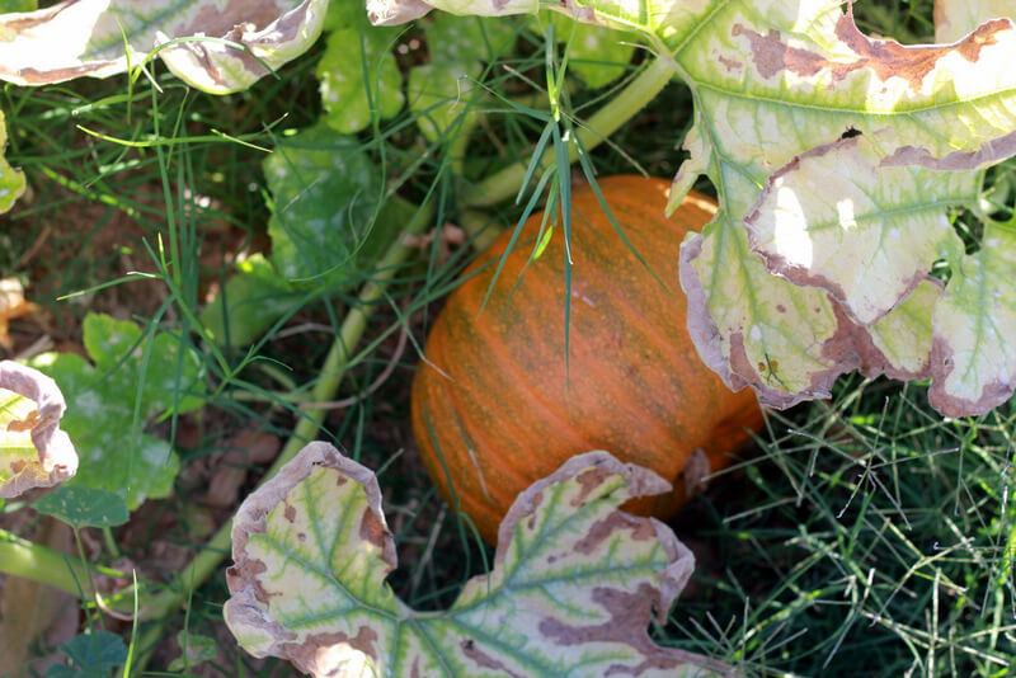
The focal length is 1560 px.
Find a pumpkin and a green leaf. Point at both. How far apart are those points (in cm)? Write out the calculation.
Pumpkin: pixel (602, 377), depth: about 96.6 cm
Green leaf: pixel (121, 403), depth: about 102.6 cm
Difference across the image: about 31.3 cm
Depth difference = 102.6 - 96.6 = 6.0 cm
Distance = sqrt(difference across the image^2 + depth difference^2) = sqrt(31.3^2 + 6.0^2) = 31.9 cm
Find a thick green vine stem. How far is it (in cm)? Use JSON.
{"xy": [586, 135], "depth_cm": 103.0}
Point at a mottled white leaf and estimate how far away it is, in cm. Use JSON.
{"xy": [856, 225], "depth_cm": 84.8}
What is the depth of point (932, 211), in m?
0.877
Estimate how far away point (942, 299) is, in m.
0.876
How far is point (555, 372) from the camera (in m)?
0.973
